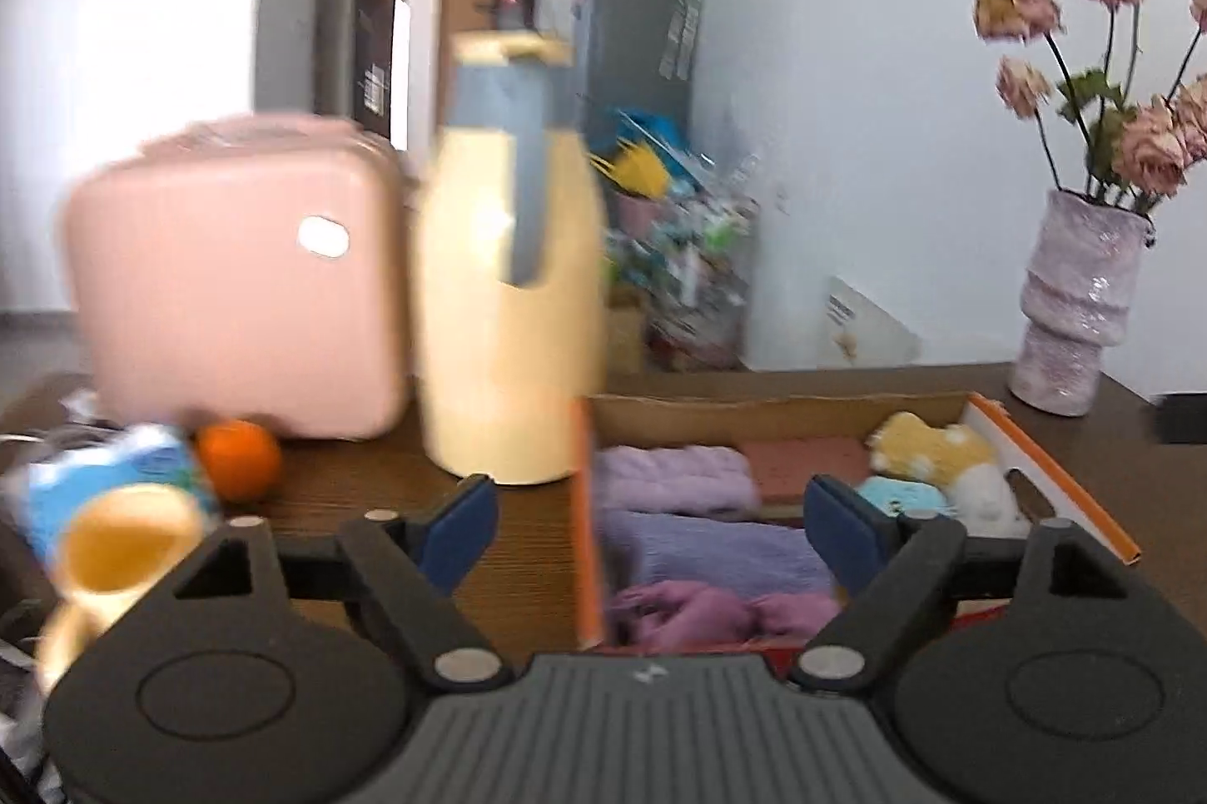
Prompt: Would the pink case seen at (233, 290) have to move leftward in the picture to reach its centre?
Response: no

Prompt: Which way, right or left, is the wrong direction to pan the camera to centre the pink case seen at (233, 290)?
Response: right

